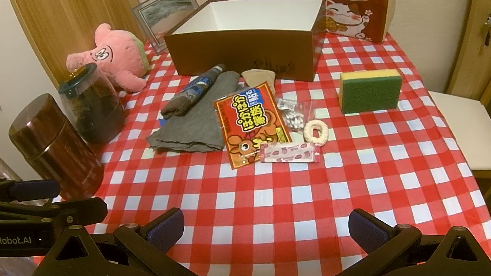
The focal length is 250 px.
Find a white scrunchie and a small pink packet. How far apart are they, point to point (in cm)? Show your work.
White scrunchie: at (313, 125), depth ~ 41.7 cm
Small pink packet: at (292, 151), depth ~ 38.3 cm
Difference in the image plane ~ 5.8 cm
Depth difference = 41.7 - 38.3 = 3.4 cm
Straight-line distance = sqrt(difference in the image plane**2 + depth difference**2) = sqrt(5.8**2 + 3.4**2) = 6.7 cm
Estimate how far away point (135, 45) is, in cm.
55.8
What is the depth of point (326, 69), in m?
0.541
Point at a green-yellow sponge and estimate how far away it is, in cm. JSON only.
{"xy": [375, 90], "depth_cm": 40.7}
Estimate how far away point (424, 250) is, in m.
0.076
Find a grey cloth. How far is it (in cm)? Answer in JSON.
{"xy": [196, 131], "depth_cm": 43.1}
